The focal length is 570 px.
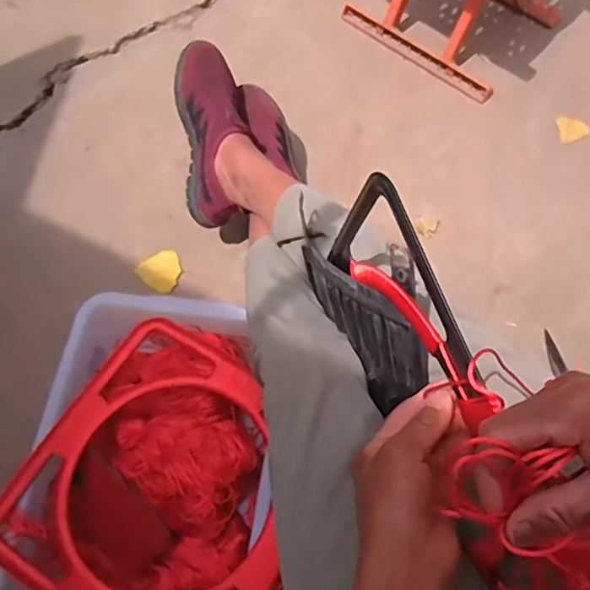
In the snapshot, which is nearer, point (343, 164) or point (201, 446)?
point (201, 446)

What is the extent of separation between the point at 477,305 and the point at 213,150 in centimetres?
44.2

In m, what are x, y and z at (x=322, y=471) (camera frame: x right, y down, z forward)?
(0.023, 0.140, 0.447)

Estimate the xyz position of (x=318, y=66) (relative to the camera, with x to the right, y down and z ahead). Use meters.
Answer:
(0.048, -0.419, 1.057)

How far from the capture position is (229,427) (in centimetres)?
73.6

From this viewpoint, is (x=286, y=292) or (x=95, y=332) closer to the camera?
(x=286, y=292)

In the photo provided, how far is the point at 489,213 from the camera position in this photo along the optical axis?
0.901 m

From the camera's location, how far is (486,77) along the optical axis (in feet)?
3.333

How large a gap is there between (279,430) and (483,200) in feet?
1.968

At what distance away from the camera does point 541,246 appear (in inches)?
34.34

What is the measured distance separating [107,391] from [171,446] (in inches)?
5.47

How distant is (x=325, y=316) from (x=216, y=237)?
39.9 centimetres

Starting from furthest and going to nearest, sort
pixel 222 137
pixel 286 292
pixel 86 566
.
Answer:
pixel 222 137, pixel 86 566, pixel 286 292

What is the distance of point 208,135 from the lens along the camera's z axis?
0.802 meters

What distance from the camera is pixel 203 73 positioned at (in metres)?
0.780

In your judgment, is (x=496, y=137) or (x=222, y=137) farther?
(x=496, y=137)

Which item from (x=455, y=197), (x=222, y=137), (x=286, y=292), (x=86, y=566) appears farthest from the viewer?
(x=455, y=197)

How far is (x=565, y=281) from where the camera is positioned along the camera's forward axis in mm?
843

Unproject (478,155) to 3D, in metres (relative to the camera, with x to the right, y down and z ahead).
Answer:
(0.311, -0.234, 0.942)

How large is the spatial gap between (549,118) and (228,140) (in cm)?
58.2

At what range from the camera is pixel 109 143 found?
1.029 meters

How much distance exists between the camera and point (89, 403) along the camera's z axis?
29.35 inches

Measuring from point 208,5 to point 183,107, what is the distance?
45.2cm
